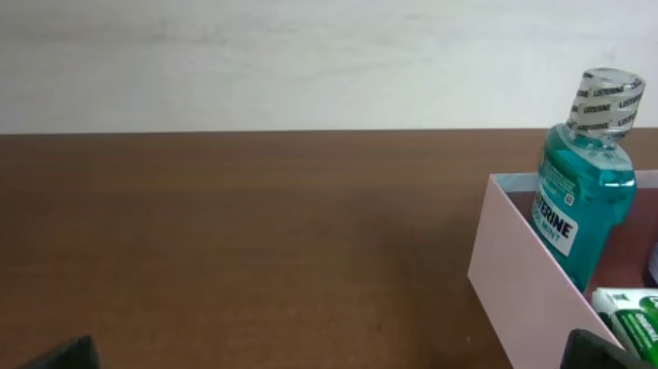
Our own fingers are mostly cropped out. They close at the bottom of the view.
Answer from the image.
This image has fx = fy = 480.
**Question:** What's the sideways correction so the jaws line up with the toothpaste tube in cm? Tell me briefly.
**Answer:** 20 cm right, more or less.

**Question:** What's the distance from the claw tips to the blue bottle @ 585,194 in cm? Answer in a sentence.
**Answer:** The fingertips are 22 cm from the blue bottle @ 585,194.

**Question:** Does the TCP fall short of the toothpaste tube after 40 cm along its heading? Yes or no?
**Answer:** no

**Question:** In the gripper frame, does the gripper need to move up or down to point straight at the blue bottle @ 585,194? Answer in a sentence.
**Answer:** To aim directly at the blue bottle @ 585,194, the end effector must shift, in its own frame, down.

